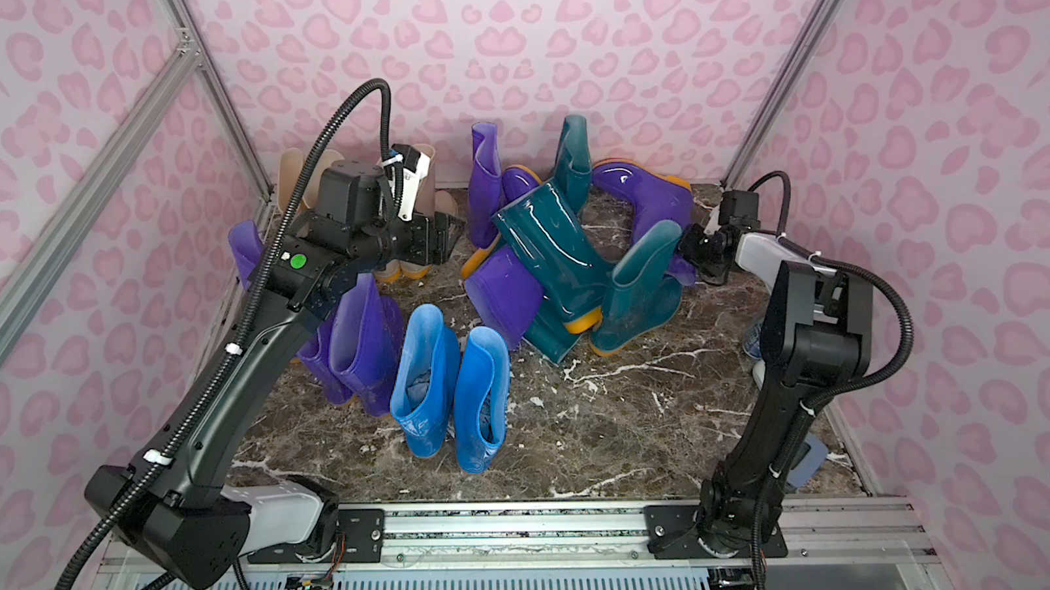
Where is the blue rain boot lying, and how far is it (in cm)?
(485, 367), 65.8 cm
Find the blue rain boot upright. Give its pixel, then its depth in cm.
(425, 341), 76.8 cm
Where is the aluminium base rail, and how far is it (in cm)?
(889, 531), 76.7 cm
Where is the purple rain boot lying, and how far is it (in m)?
(491, 189), 0.907 m
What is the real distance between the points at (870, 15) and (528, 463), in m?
0.964
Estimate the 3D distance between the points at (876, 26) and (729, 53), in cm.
23.5
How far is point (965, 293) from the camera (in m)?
0.689
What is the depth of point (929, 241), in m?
0.748
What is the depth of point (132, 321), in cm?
82.0
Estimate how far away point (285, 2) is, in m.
0.920
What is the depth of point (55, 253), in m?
0.622
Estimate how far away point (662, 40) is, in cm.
98.4
